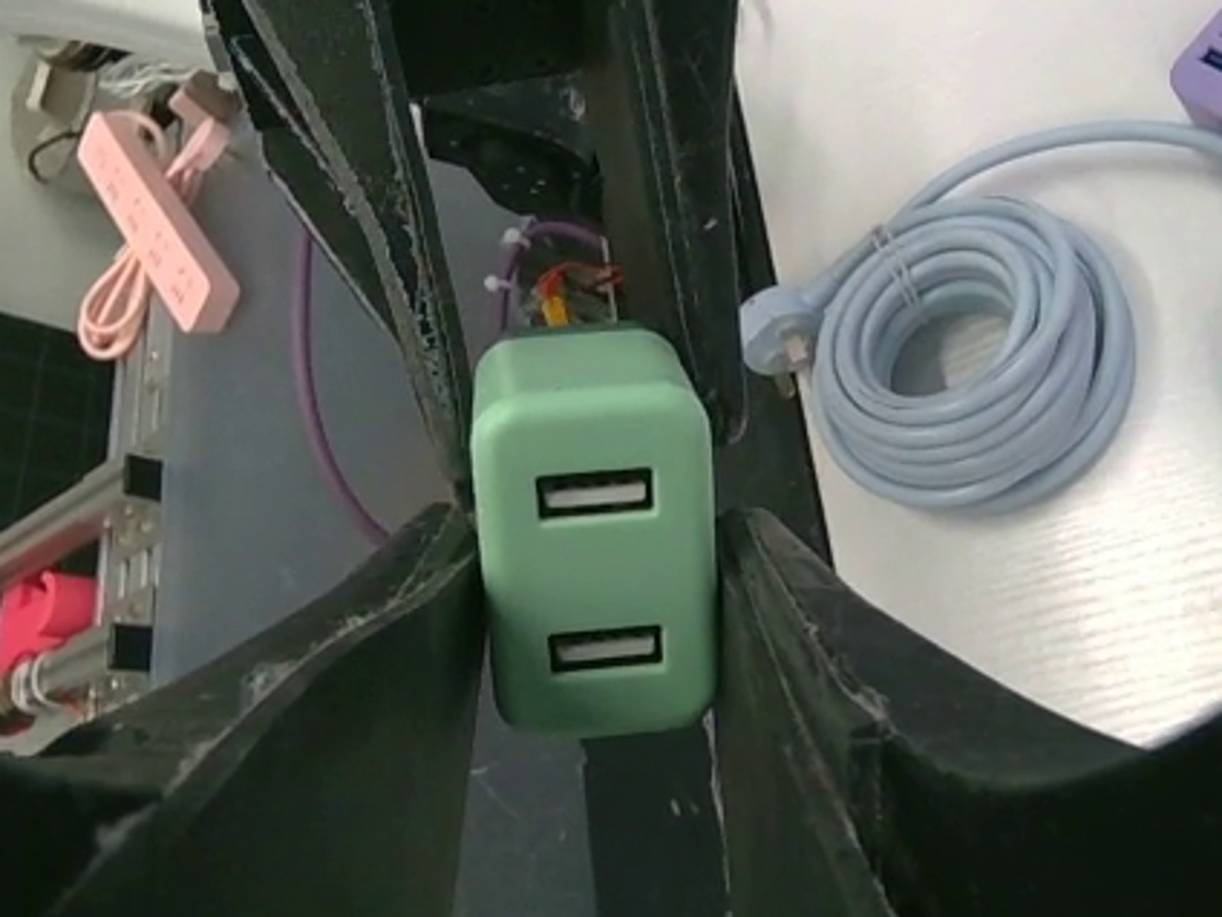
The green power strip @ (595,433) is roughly 2.5 cm across.
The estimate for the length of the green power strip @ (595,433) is 4.7 cm.
